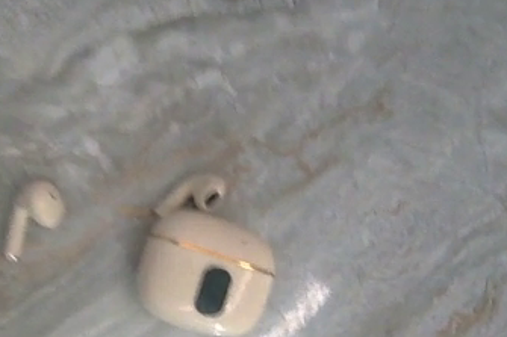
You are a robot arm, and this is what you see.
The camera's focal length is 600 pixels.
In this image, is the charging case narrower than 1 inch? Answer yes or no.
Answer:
no
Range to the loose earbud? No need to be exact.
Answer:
approx. 9 inches
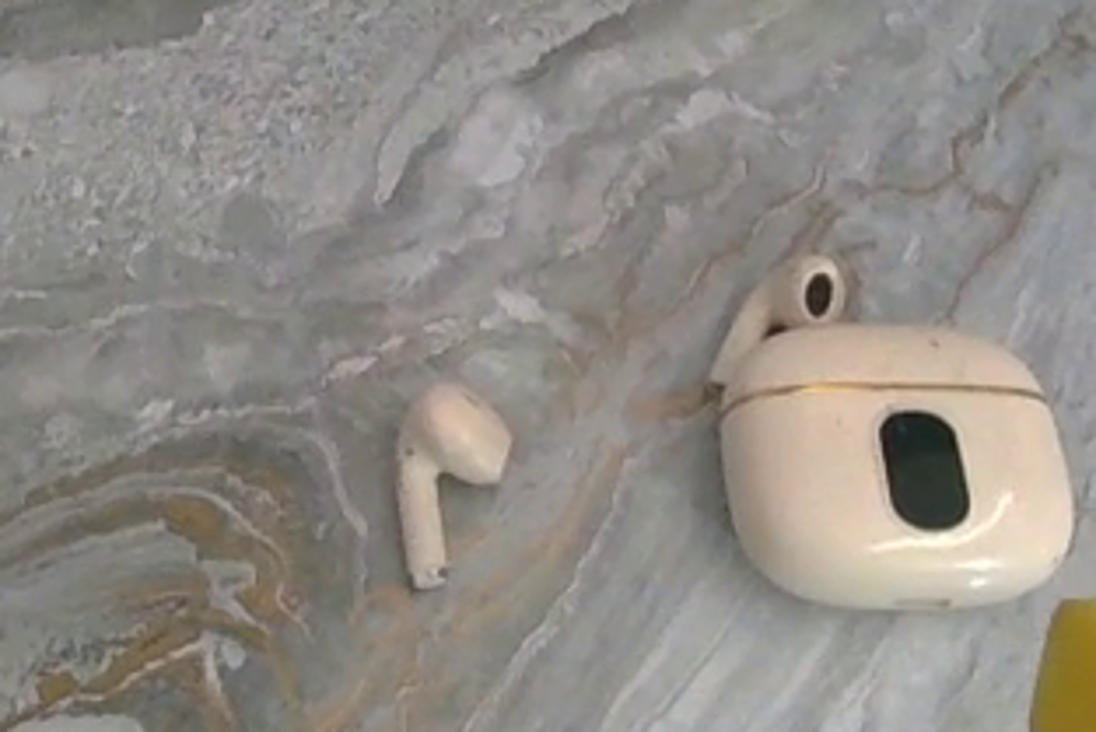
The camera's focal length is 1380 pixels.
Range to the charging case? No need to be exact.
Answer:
approx. 8 inches
